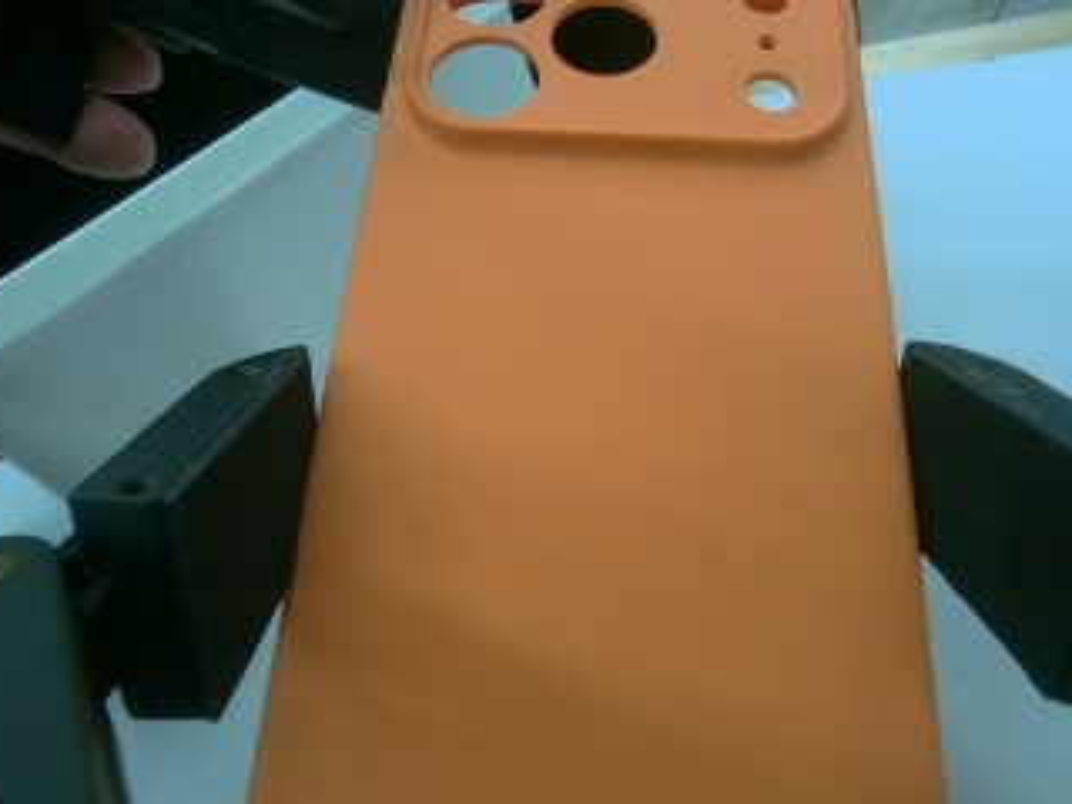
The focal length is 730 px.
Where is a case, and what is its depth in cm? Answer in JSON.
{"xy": [597, 417], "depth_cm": 9.1}
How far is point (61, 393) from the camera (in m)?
0.212
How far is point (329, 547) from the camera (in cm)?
8.7
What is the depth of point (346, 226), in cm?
27.8
